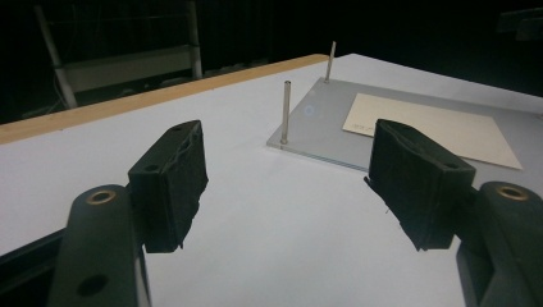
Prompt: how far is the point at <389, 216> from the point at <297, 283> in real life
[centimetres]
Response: Around 9.7 cm.

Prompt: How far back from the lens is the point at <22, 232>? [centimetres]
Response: Around 18.6 cm.

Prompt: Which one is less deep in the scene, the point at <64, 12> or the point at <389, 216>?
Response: The point at <389, 216>.

